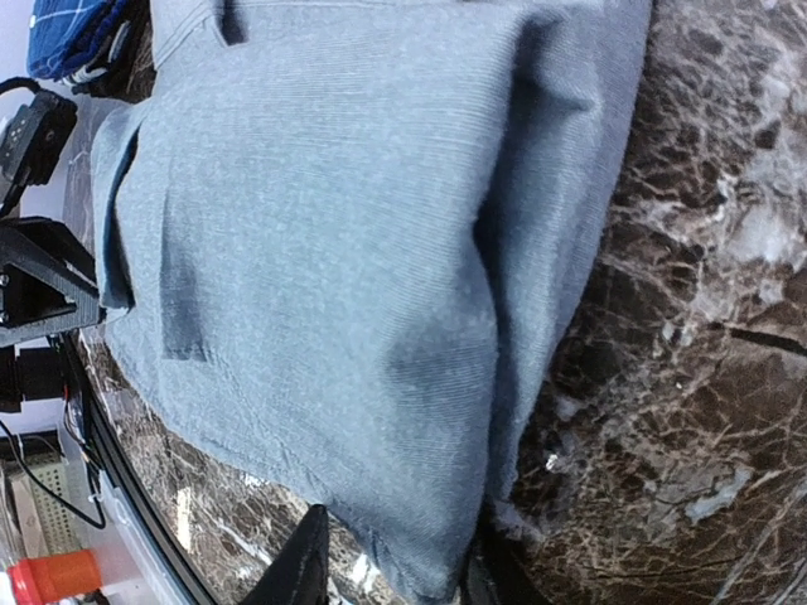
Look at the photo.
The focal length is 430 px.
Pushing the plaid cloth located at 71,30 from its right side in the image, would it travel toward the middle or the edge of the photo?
the edge
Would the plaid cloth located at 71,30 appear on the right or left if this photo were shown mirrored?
right
